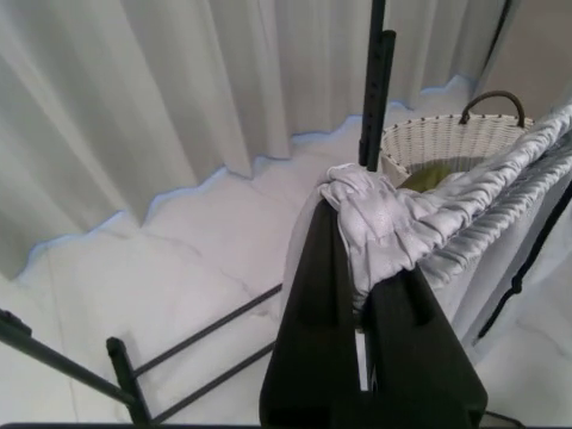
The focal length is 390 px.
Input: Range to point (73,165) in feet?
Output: About 4.0 ft.
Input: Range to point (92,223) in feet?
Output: About 4.6 ft.
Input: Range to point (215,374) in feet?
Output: About 3.5 ft.
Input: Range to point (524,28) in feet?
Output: About 4.4 ft.
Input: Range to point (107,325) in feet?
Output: About 3.9 ft.
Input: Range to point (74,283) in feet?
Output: About 4.2 ft.
